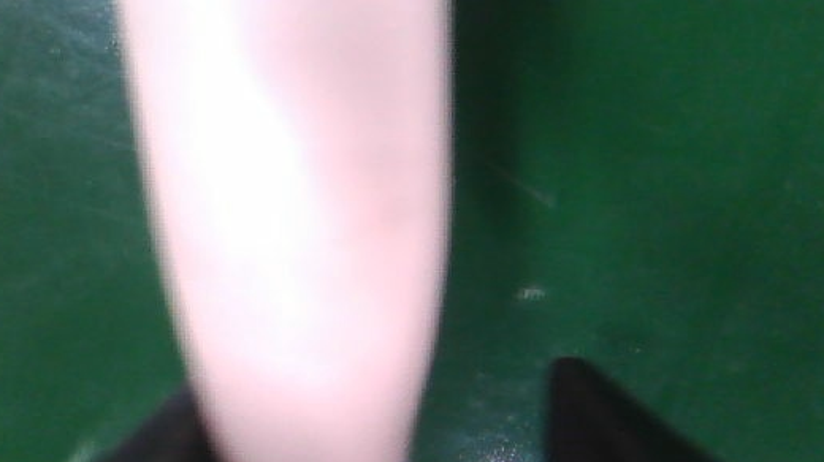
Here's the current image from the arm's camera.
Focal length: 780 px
In the wrist view, how should the gripper be shifted to sit in line with the broom handle at (297, 222)?
Answer:
Adjust 1.1 centimetres to the left and 3.6 centimetres up.
